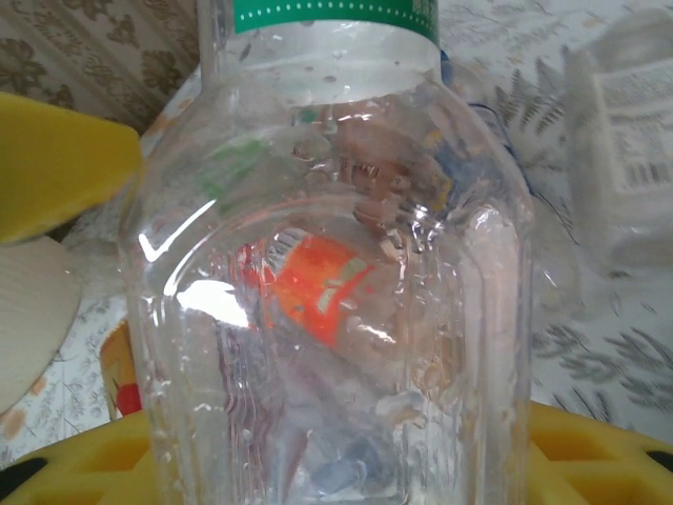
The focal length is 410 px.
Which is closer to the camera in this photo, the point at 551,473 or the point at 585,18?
the point at 551,473

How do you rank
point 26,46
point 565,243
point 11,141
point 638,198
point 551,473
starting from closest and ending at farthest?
1. point 551,473
2. point 11,141
3. point 638,198
4. point 565,243
5. point 26,46

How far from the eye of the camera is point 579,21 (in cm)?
32.5

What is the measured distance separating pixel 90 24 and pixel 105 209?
275 mm

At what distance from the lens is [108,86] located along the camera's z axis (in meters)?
0.609

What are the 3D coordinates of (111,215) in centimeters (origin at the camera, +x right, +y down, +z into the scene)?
(-28.4, -4.6, 50.8)

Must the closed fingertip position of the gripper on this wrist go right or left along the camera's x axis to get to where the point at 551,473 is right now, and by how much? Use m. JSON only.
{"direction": "right", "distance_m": 0.029}

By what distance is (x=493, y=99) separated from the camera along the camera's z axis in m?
0.326

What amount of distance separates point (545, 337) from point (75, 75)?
66.9cm

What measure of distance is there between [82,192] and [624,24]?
0.303 m

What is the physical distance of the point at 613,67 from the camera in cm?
22.8

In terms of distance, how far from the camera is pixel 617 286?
0.220m

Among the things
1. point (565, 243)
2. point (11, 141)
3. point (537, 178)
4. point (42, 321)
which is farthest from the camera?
point (42, 321)

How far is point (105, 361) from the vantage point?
11.10 inches

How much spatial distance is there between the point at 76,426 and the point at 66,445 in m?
0.371

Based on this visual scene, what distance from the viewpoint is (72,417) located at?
37.0cm

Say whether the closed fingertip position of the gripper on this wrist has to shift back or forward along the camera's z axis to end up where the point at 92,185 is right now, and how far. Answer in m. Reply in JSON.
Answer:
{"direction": "forward", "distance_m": 0.050}

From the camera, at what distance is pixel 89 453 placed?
66 millimetres

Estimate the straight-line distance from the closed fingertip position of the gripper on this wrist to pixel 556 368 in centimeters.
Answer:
16.8

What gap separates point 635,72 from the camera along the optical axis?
221mm

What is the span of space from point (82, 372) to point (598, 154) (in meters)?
0.456

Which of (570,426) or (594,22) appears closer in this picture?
(570,426)

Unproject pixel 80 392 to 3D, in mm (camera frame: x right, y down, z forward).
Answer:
(-243, 132, 381)

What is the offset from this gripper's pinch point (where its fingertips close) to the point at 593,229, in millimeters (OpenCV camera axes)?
(121, -46, 103)

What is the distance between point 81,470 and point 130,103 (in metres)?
0.698

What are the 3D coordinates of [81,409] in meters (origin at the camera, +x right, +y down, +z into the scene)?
(-0.235, 0.143, 0.369)

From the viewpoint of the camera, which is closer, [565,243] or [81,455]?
[81,455]
